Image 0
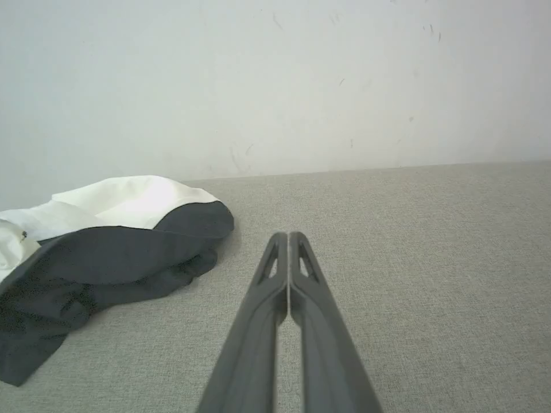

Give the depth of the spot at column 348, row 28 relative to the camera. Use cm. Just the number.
47.1
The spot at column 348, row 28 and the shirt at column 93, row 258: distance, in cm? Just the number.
50.6
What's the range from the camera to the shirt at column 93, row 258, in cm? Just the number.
24.8
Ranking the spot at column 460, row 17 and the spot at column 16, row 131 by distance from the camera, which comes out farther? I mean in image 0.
spot at column 16, row 131
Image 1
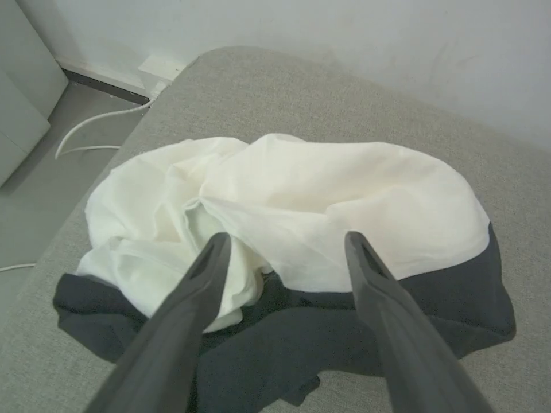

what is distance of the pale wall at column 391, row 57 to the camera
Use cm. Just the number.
39.2
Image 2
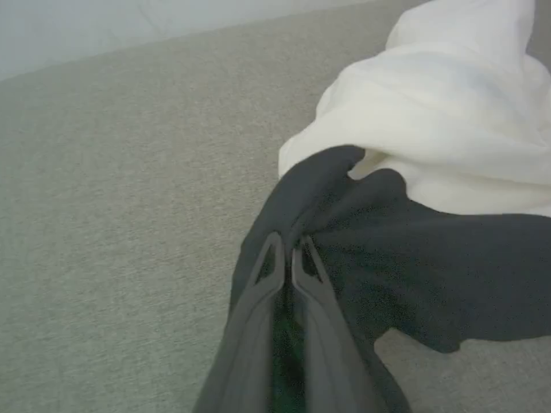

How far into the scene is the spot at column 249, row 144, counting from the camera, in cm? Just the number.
20.9
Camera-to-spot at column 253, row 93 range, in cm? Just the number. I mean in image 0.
54.3
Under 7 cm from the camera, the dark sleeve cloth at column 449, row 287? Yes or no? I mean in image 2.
no
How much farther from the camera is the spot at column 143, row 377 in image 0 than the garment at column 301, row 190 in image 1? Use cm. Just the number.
5.6
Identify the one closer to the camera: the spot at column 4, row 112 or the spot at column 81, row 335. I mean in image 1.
spot at column 81, row 335
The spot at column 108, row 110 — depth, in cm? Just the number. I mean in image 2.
25.2
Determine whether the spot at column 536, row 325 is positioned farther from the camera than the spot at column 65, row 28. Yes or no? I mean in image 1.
no
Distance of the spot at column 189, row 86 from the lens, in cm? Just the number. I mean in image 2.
25.6
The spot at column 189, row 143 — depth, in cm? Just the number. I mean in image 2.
21.7
